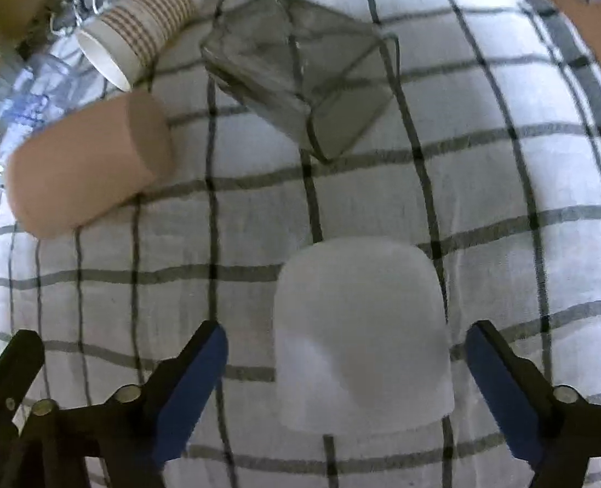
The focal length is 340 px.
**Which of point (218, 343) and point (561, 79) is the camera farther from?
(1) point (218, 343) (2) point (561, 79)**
2

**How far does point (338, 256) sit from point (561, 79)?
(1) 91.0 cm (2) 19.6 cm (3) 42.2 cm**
2

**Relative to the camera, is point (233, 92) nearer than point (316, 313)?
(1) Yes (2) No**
2

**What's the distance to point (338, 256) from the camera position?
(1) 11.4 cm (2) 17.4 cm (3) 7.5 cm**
1

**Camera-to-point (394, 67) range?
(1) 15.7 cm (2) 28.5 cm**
1

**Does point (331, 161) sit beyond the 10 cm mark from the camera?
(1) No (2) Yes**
2

